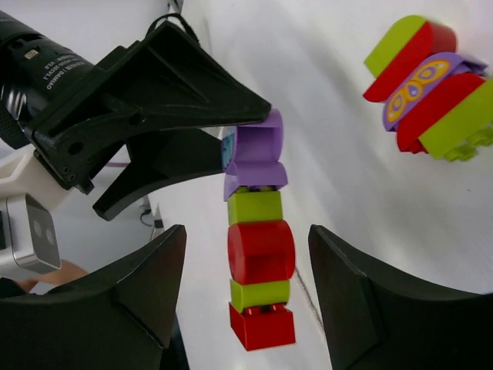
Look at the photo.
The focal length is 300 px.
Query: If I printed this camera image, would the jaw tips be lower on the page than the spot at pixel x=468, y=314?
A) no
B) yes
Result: A)
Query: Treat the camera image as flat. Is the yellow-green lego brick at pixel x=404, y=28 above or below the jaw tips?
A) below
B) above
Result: B)
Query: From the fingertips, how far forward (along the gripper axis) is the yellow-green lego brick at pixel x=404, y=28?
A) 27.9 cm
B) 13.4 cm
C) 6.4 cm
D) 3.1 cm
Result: B)
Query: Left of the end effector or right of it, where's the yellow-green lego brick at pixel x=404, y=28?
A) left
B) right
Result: B)
